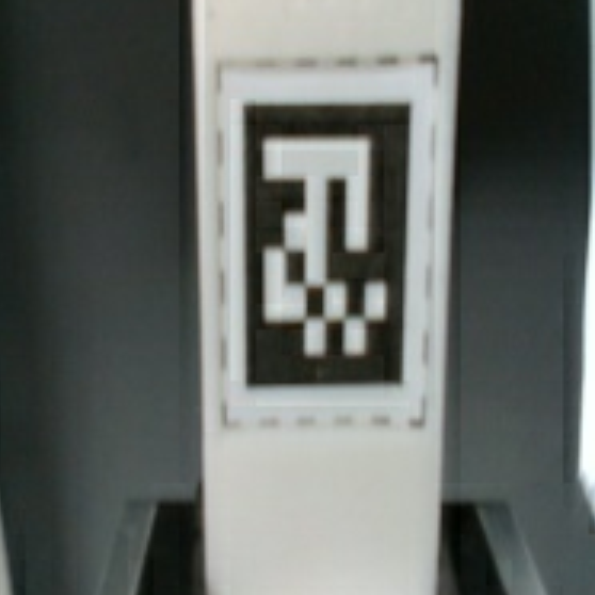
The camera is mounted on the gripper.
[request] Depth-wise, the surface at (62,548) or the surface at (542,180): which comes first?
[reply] The surface at (542,180)
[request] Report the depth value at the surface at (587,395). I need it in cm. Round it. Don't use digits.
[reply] Twelve centimetres
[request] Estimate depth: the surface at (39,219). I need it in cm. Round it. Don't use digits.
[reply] Twelve centimetres
